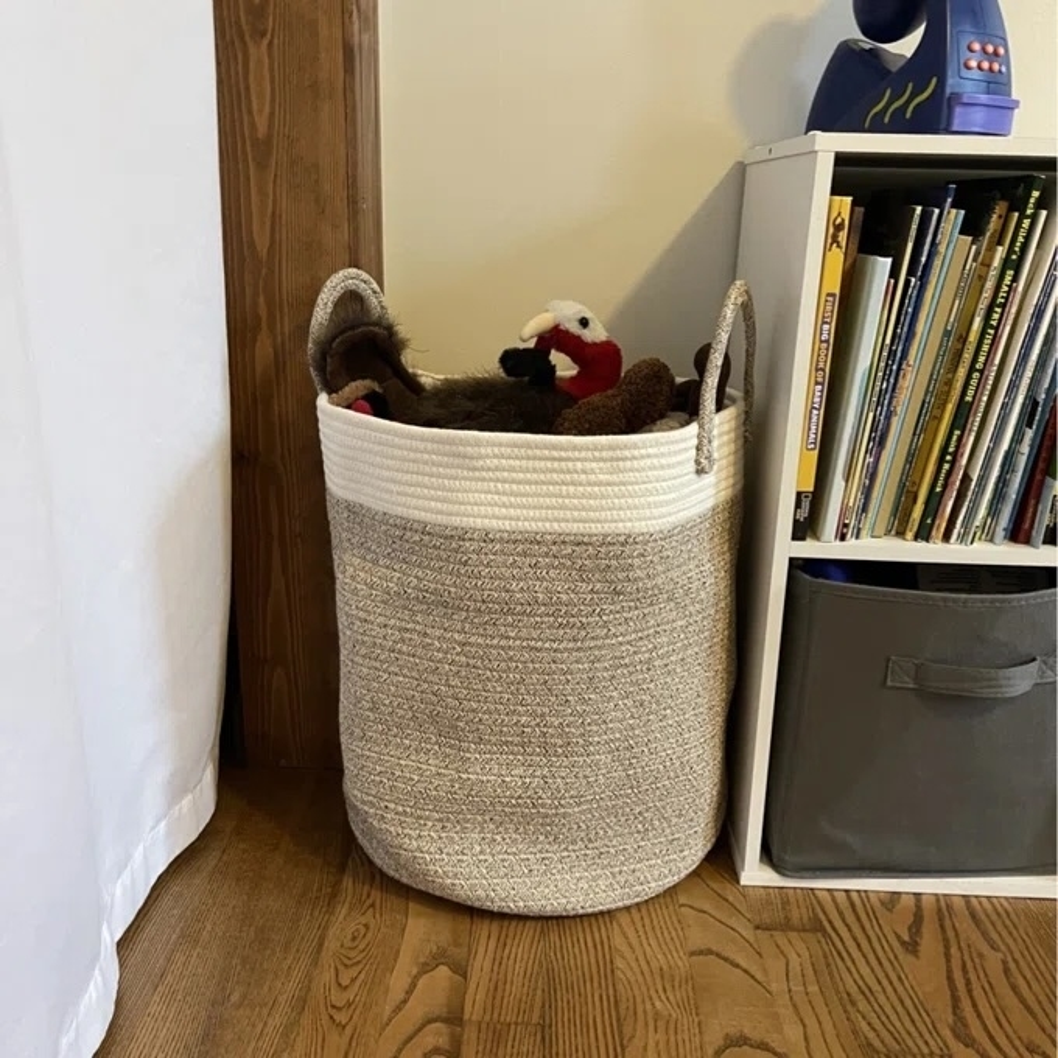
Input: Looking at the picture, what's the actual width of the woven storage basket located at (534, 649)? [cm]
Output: The woven storage basket located at (534, 649): about 38.7 centimetres.
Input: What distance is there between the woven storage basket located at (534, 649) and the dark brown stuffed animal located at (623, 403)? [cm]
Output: About 21.2 centimetres, straight-line.
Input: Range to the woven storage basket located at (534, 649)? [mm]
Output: About 1307 millimetres from the camera.
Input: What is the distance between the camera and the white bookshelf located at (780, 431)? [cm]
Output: Approximately 133.0 centimetres.
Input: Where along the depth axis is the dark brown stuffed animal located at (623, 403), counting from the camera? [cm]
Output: Roughly 131.8 centimetres from the viewpoint.
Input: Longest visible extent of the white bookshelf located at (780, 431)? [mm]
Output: I'd put the white bookshelf located at (780, 431) at 625 millimetres.
